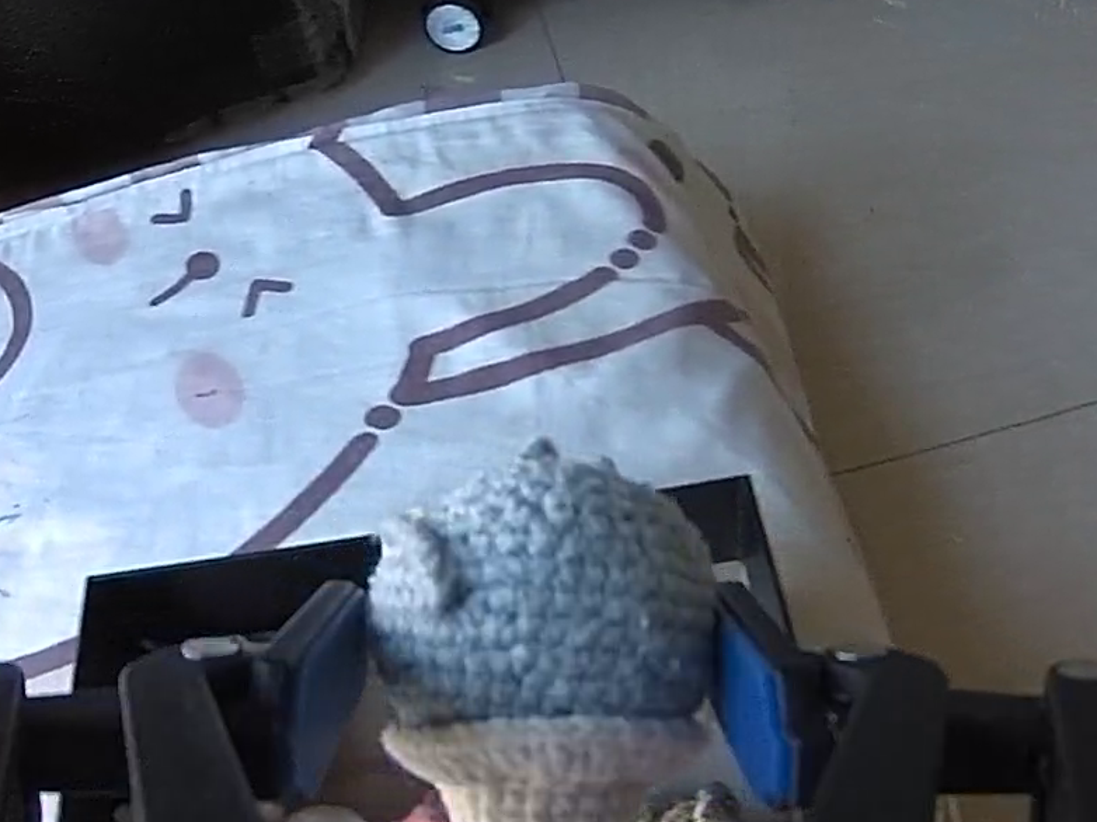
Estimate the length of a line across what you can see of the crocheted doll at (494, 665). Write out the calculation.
Actual size: about 4.0 cm
Edges: (374, 654), (709, 687)
Size in pixels = sqrt((709 - 374)^2 + (687 - 654)^2) = 337 px
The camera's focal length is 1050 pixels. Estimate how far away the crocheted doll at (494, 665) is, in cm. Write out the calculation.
Distance from the camera = focal length * actual size / size in pixels = 1050 * 4.0 / 337 = 12.5 cm
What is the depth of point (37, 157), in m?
0.807
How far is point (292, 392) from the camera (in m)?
0.417
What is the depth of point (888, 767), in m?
0.073
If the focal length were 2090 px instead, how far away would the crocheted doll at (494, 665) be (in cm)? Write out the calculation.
Distance from the camera = focal length * actual size / size in pixels = 2090 * 4.0 / 337 = 24.8 cm
